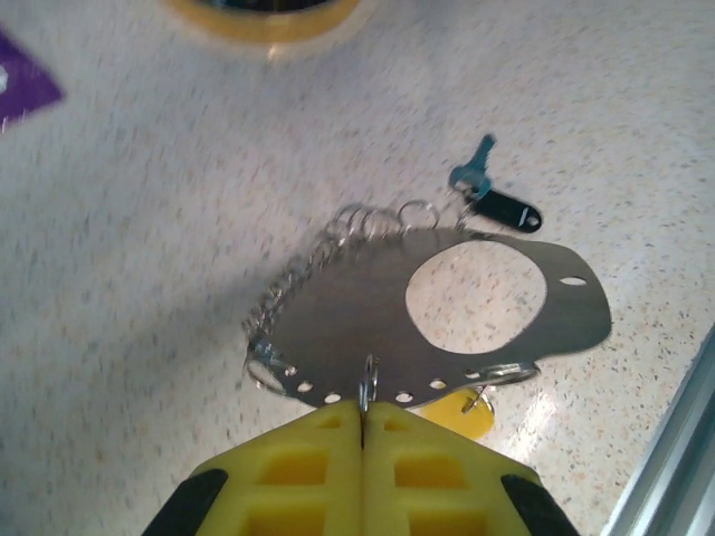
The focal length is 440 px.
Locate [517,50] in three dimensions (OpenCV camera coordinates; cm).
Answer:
(11.9, -16.1, 32.0)

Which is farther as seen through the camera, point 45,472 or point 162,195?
point 162,195

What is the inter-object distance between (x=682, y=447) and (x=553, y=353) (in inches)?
3.53

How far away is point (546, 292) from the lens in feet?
0.850

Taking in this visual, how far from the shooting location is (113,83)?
26.3cm

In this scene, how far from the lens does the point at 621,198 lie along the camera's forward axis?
290mm

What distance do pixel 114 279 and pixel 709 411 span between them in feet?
1.133

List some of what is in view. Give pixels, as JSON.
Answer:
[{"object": "keyring", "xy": [358, 307]}]

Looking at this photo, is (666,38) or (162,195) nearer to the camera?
(162,195)

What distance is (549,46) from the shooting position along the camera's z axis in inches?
12.86

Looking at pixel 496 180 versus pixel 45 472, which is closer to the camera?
pixel 45 472

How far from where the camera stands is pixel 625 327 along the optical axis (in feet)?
0.851

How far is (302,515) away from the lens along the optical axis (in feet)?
0.197

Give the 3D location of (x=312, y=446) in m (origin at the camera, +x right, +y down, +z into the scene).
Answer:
(-0.008, 0.030, 0.073)

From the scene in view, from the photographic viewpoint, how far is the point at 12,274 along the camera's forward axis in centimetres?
21.9

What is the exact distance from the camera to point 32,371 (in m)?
0.207

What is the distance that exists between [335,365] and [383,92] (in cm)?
18.3

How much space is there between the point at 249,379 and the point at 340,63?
0.212m
